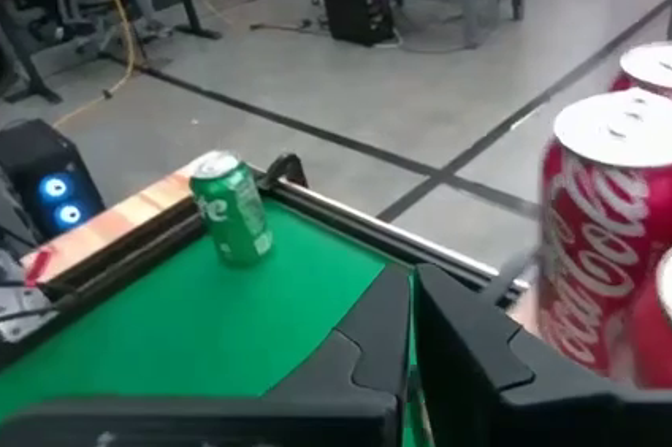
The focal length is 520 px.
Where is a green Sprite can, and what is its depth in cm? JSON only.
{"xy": [222, 184], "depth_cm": 52.2}
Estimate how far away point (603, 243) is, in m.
0.199
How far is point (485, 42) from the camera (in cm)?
320.7
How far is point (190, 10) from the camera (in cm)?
423.1
